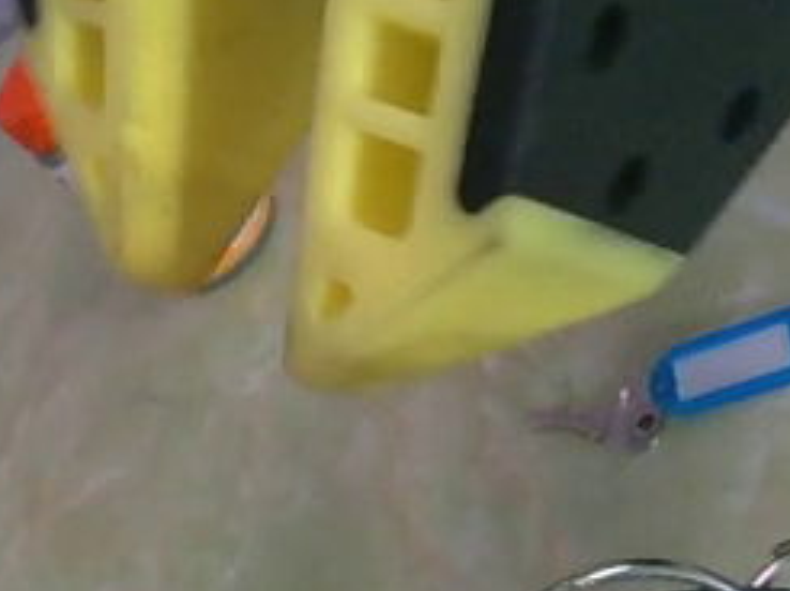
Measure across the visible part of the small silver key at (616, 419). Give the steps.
Real span ≈ 3.7 cm
Edge pixels: (534, 419), (663, 419)
Span in the image = 663 − 534 = 129 px
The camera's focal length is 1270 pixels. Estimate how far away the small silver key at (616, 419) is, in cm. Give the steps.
Distance from the camera = focal length × real span / span in the image = 1270 × 3.7 / 129 = 36.4 cm
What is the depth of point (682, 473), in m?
0.322
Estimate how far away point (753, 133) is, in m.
0.132
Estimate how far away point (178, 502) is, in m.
0.458
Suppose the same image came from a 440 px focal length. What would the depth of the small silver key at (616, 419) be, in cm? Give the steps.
Distance from the camera = focal length × real span / span in the image = 440 × 3.7 / 129 = 12.6 cm
